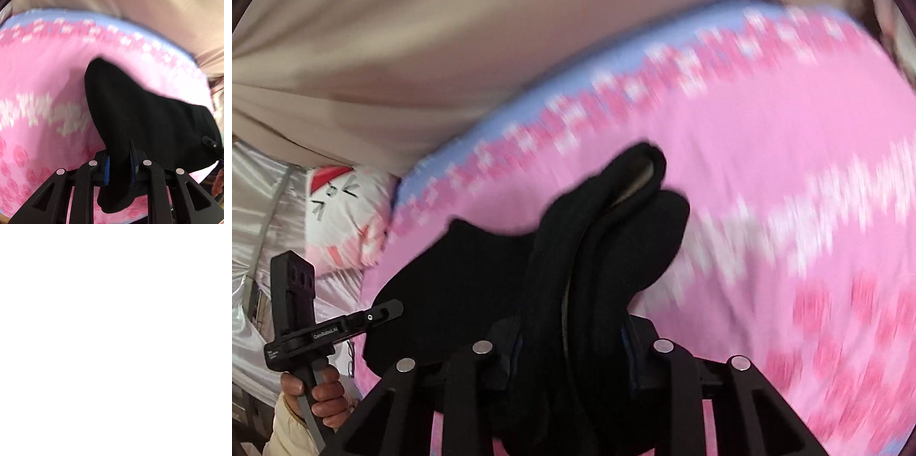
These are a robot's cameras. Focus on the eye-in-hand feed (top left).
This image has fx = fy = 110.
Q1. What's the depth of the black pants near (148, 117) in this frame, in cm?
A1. 20.4 cm

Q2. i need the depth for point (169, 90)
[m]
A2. 0.339 m

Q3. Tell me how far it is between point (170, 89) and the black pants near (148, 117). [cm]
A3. 22.3 cm

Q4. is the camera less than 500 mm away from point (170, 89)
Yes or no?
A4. yes

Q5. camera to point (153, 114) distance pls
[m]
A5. 0.210 m

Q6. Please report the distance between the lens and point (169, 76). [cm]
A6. 36.5 cm

